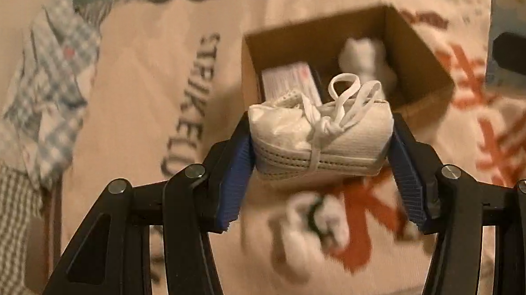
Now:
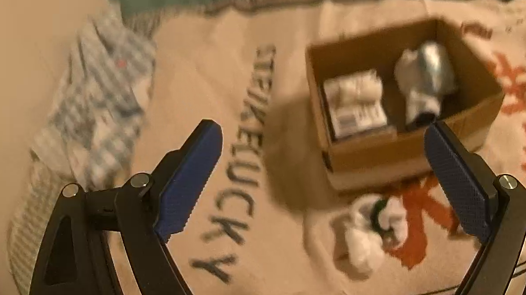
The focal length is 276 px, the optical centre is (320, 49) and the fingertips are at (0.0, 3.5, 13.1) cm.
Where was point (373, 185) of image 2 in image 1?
[313, 183]
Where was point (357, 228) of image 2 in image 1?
[293, 228]
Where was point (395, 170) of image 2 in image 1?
[333, 167]
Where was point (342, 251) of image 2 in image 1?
[279, 252]
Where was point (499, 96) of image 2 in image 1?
[450, 88]
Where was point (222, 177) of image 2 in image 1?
[156, 172]
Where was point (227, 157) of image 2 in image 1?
[162, 151]
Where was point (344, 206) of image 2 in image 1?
[280, 204]
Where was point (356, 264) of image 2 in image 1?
[294, 267]
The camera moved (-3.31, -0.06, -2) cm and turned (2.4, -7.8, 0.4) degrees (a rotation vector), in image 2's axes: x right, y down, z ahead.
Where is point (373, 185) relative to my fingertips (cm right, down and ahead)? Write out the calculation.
In image 1: (313, 183)
Lens distortion: too large to triangulate
Depth by eye ≈ 28.7 cm
Right of the camera ≈ 6.1 cm
Down from the camera ≈ 15.8 cm
From the fingertips = (right, down, depth) − fingertips = (6.1, 15.8, 28.7) − (0.0, 3.5, 13.1) = (6.1, 12.3, 15.6) cm
Would the fingertips close on that exact spot? no
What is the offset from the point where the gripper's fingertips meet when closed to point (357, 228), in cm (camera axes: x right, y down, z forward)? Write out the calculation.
In image 1: (293, 228)
Lens distortion: too large to triangulate
Depth by eye ≈ 24.2 cm
Right of the camera ≈ 3.8 cm
Down from the camera ≈ 18.7 cm
From the fingertips = (right, down, depth) − fingertips = (3.8, 18.7, 24.2) − (0.0, 3.5, 13.1) = (3.8, 15.2, 11.1) cm
Would the fingertips close on that exact spot? no
